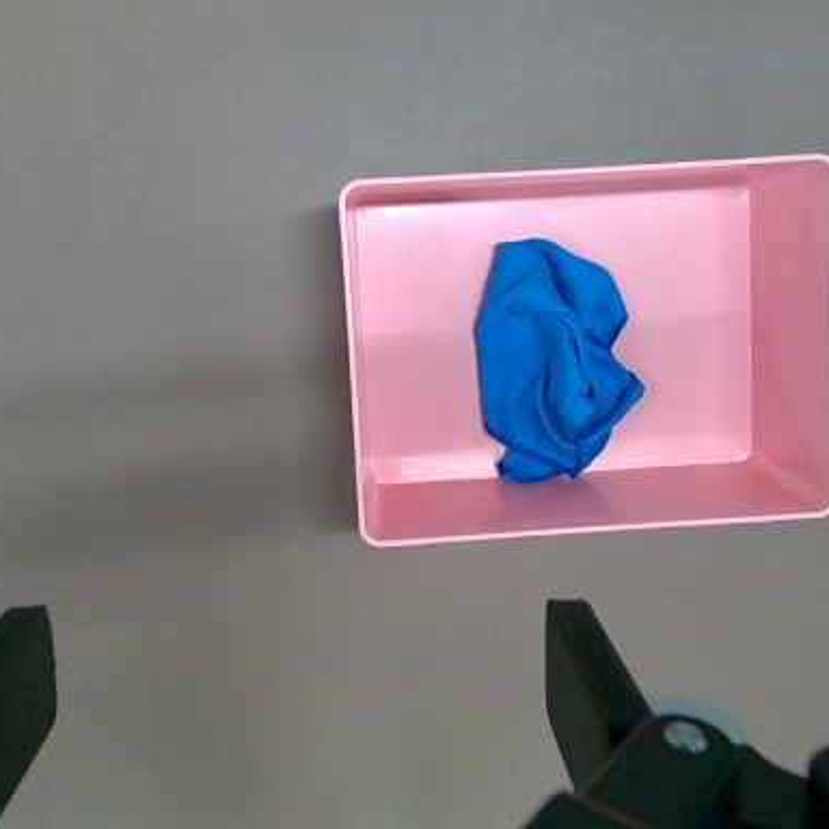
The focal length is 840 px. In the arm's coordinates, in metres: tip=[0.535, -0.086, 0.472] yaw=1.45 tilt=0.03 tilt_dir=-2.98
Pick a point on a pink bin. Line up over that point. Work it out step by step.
Pink bin: at (586, 525)
Where the gripper would land: (340, 340)
Error right in the picture ≈ 0.161 m
Error up in the picture ≈ -0.113 m
Picture right, in the arm's axes = (cos(yaw), sin(yaw)) = (cos(1.45), sin(1.45)) = (0.121, 0.993)
Picture up, in the arm's axes = (-sin(yaw), cos(yaw)) = (-0.993, 0.121)
Move = error right × picture right + error up × picture up = 0.161 × (0.121, 0.993) + (-0.113) × (-0.993, 0.121) = (0.132, 0.146) m
Goal = tip + move = (0.535, -0.086) + (0.132, 0.146) = (0.667, 0.060) m
Length of the move = √(0.132² + 0.146²) = 0.197 m
Lined up before moving (within 0.02 m)? 0.197 ≥ 0.02, so no
